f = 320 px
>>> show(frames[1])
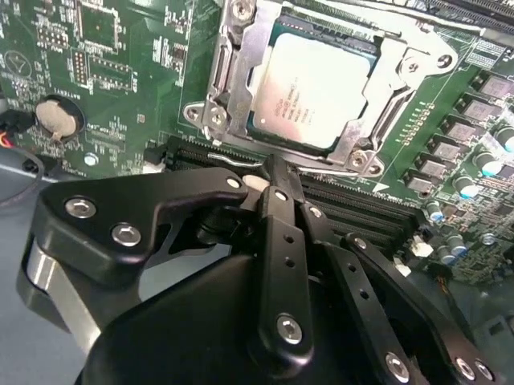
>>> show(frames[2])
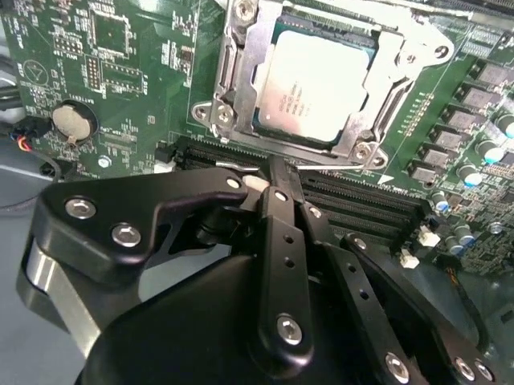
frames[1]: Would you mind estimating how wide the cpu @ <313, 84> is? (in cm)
Looks like 4.5 centimetres.

